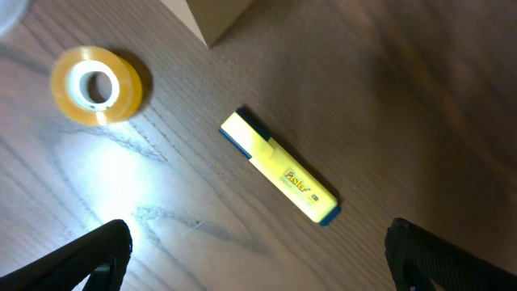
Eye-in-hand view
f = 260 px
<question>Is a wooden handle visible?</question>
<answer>No.</answer>
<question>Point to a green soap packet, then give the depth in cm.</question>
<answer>No green soap packet in this image.</answer>
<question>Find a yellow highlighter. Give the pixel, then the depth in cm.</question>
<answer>(278, 178), 20.2 centimetres</answer>
